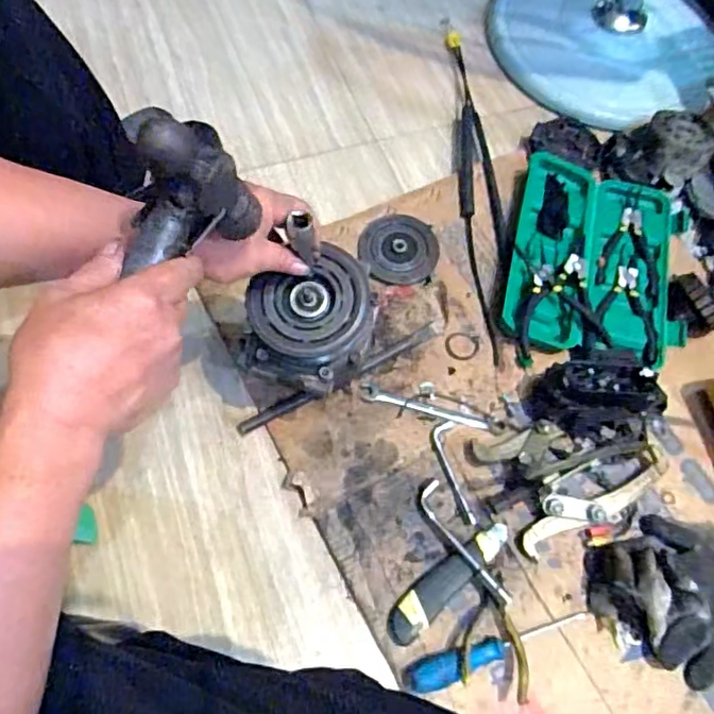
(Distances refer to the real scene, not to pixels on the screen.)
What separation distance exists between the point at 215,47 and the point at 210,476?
67.2cm

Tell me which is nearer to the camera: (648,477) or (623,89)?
(648,477)

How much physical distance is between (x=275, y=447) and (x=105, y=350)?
0.395m

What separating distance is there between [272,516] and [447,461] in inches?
8.13

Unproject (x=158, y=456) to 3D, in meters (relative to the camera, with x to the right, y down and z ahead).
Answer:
(-0.225, 0.113, 0.696)

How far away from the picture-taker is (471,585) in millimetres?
657

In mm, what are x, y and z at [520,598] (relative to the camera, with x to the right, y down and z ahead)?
(172, 254, 644)

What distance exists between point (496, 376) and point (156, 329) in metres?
0.512

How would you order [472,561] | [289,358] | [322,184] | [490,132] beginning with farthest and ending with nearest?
1. [490,132]
2. [322,184]
3. [472,561]
4. [289,358]

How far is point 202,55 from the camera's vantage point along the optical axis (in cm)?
91.9

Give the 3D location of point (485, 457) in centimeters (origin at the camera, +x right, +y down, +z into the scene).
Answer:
(14.5, 11.4, 69.6)

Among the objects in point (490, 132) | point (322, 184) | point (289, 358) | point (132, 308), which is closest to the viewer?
point (132, 308)

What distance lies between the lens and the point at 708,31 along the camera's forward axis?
3.705ft

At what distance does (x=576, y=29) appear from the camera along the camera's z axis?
3.455ft

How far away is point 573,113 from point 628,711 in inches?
33.57

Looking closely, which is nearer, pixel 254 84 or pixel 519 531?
pixel 519 531

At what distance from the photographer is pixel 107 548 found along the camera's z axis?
2.094 feet

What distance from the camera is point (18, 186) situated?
384 mm

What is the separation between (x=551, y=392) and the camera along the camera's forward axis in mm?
690

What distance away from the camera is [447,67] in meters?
1.040

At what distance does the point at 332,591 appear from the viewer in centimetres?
63.9

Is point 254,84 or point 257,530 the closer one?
point 257,530

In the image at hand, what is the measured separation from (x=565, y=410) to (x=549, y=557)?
16.2 centimetres
